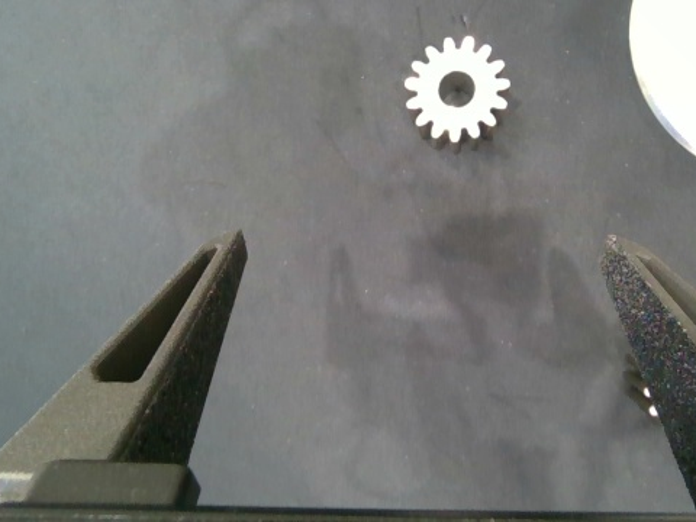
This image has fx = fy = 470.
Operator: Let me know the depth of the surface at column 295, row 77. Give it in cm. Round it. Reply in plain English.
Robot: The surface at column 295, row 77 is at a depth of 23 cm.
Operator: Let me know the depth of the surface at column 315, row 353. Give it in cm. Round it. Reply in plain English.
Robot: The surface at column 315, row 353 is at a depth of 24 cm.
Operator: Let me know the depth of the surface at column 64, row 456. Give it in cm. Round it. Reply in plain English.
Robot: The surface at column 64, row 456 is at a depth of 7 cm.
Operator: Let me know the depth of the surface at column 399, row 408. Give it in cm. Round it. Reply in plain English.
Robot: The surface at column 399, row 408 is at a depth of 23 cm.
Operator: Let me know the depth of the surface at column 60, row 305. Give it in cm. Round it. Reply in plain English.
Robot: The surface at column 60, row 305 is at a depth of 26 cm.
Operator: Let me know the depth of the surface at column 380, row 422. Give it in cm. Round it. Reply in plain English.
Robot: The surface at column 380, row 422 is at a depth of 23 cm.
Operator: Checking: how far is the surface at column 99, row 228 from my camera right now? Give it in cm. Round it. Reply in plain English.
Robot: The surface at column 99, row 228 sits 25 cm from the camera.
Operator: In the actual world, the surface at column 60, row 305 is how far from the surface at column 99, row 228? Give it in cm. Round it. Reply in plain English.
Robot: The segment joining the surface at column 60, row 305 and the surface at column 99, row 228 has a length of 5 cm.
